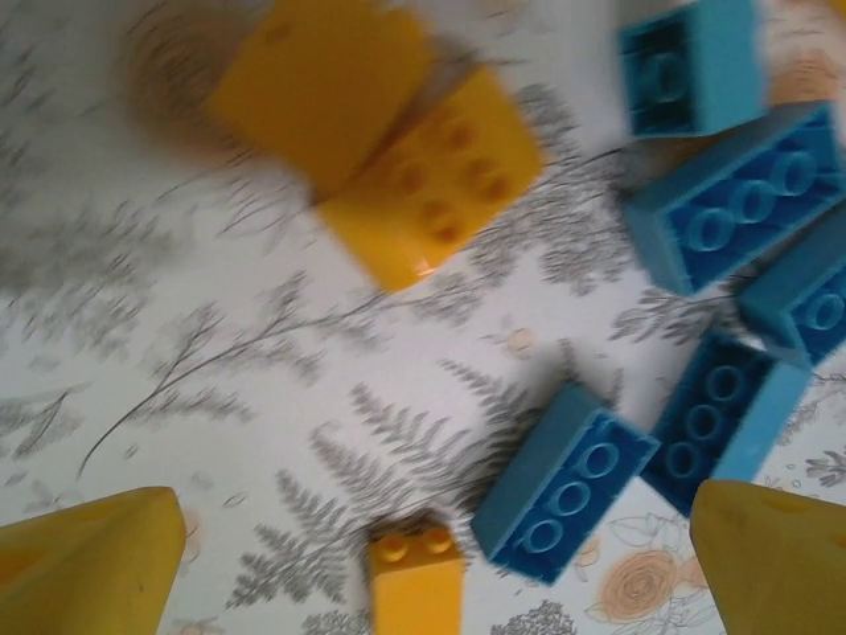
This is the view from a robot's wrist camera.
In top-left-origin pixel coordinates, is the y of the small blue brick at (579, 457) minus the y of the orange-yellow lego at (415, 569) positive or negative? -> Negative.
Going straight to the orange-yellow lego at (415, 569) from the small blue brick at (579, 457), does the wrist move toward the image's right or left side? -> Left.
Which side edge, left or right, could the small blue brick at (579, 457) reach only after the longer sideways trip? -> Left.
